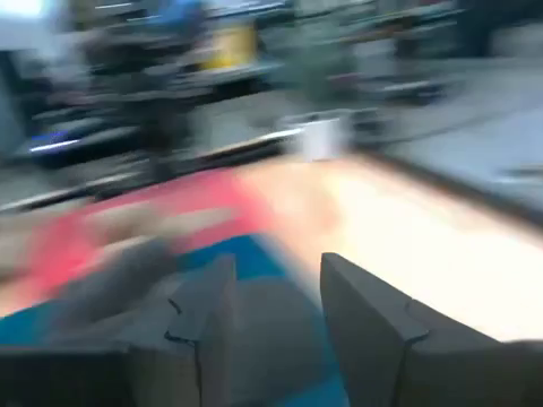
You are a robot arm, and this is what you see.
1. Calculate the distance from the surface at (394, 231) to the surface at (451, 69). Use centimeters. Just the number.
424.3
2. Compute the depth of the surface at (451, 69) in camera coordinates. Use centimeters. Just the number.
401.3
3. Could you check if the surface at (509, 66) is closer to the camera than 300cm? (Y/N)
N
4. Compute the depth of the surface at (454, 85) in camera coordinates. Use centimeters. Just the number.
402.7
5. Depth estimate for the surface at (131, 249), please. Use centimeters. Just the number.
27.5
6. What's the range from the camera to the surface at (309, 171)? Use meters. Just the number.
0.657
